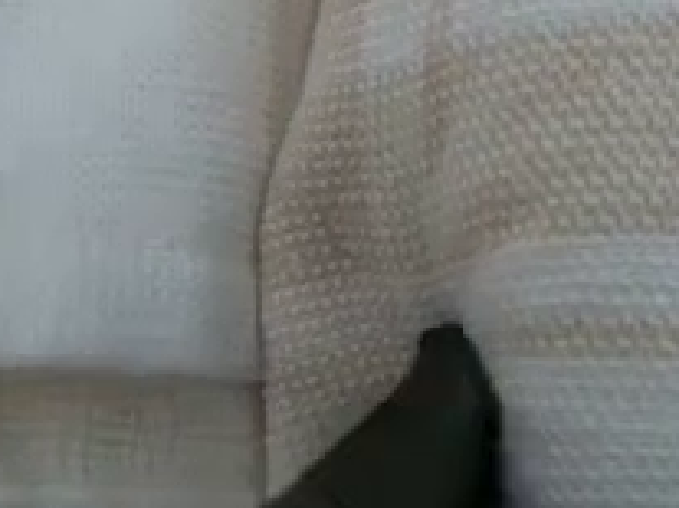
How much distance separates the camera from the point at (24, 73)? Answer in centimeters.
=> 12.3 centimeters
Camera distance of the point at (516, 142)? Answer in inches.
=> 3.6 inches
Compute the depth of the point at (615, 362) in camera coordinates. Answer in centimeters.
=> 8.2 centimeters
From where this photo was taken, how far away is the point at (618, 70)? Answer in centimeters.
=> 8.7 centimeters
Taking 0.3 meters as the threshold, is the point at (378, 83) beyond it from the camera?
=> no
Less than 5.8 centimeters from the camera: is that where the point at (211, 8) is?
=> no
